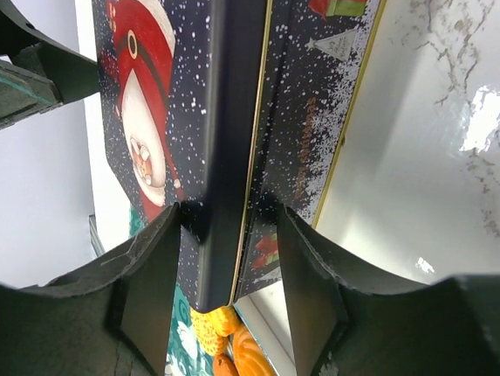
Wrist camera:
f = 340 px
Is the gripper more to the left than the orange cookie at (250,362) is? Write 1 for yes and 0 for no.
1
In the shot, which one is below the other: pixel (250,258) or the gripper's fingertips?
pixel (250,258)
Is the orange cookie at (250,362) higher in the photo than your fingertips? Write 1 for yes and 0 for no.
0
